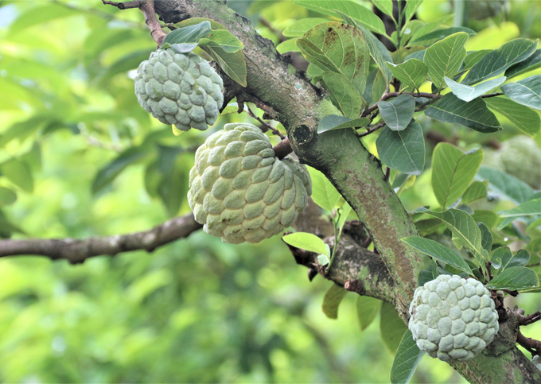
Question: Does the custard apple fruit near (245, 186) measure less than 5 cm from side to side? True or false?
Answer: False

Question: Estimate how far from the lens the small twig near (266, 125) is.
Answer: 51.4 cm

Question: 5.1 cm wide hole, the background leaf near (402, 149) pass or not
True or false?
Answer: True

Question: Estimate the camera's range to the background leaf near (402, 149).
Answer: 42.7 cm

